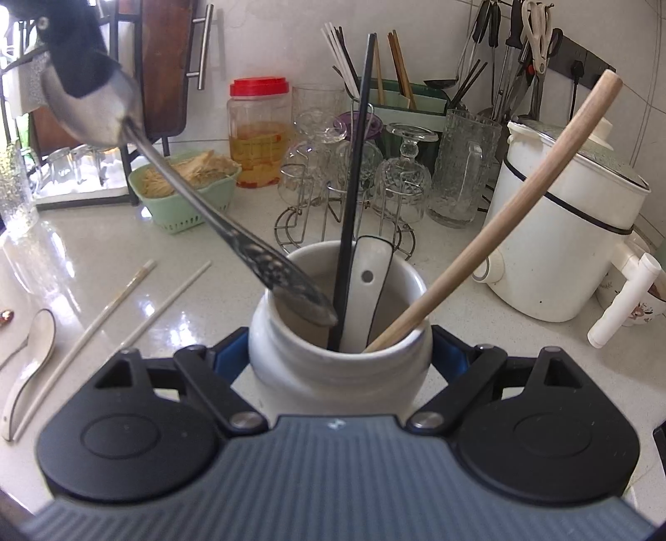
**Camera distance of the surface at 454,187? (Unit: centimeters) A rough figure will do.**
35 cm.

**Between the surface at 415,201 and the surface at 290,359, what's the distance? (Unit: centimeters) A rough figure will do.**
31 cm.

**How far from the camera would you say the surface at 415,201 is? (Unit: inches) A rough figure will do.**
14 in.

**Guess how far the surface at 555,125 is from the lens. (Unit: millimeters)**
504 mm.

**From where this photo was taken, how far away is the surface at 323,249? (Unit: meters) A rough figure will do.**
0.13 m.

